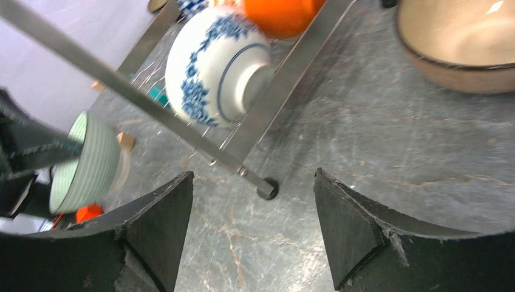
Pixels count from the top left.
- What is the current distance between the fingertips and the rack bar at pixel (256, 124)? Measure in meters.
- 0.100 meters
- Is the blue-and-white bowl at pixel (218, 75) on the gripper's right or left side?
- Left
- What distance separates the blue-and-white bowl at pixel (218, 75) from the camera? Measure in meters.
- 0.210 meters
